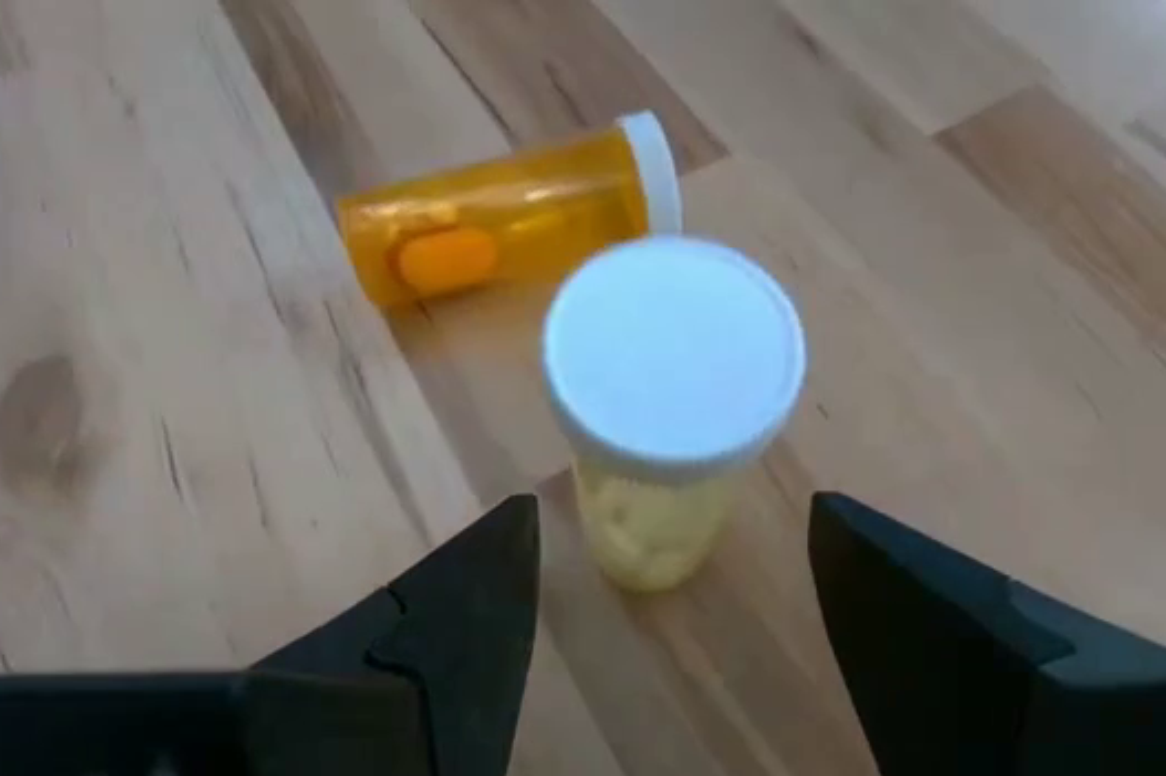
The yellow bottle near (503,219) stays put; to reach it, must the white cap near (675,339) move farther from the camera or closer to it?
Farther.
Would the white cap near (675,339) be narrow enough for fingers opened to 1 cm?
Nope.
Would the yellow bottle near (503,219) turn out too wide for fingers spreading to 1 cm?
Yep.
